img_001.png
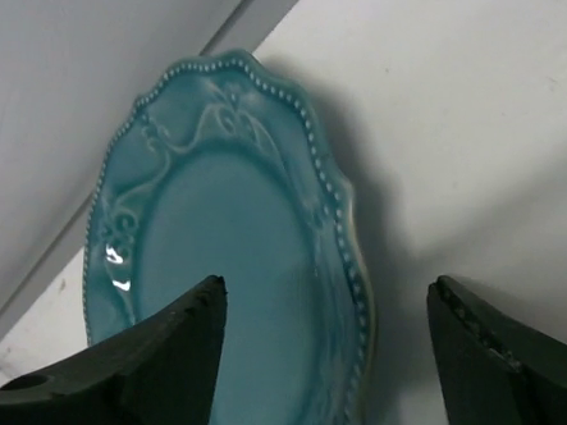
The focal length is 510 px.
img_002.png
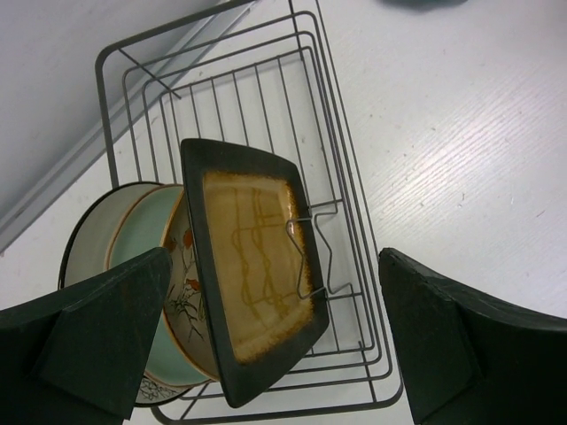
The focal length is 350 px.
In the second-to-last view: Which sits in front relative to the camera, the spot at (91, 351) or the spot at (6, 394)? The spot at (6, 394).
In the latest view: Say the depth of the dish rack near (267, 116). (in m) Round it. 0.44 m.
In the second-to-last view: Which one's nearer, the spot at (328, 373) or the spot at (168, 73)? The spot at (328, 373).
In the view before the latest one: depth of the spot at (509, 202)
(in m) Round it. 0.13 m.
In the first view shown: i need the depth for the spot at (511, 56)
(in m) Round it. 0.13 m.
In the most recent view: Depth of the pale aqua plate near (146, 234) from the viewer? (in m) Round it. 0.30 m.
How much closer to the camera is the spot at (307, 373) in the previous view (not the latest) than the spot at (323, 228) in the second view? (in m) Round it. 0.25 m.
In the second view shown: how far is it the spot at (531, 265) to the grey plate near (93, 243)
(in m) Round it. 0.43 m.
